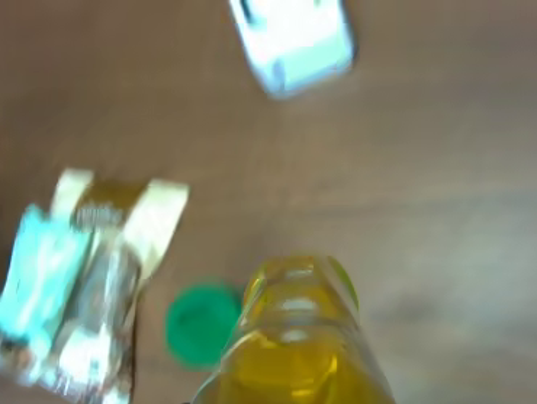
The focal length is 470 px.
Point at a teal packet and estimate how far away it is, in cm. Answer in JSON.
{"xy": [50, 244], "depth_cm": 45.8}
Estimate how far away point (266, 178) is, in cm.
45.6
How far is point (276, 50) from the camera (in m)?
0.41
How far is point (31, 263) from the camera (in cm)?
46.3
